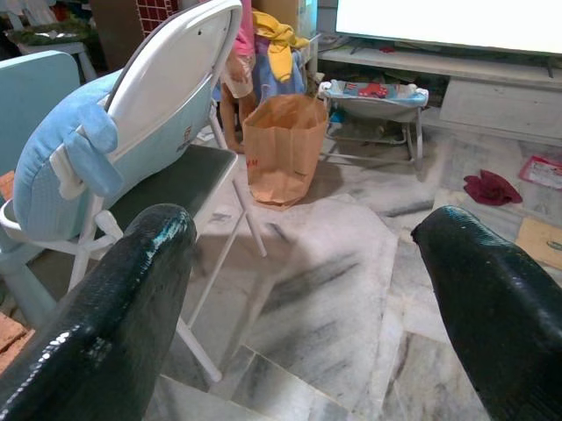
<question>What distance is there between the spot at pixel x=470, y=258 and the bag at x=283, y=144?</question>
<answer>114 centimeters</answer>
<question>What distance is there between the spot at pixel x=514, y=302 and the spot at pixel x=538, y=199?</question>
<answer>162 centimeters</answer>
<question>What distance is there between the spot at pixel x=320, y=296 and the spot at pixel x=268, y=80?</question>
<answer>90 centimeters</answer>
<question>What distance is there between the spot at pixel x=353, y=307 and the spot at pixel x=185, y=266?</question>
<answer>98 centimeters</answer>
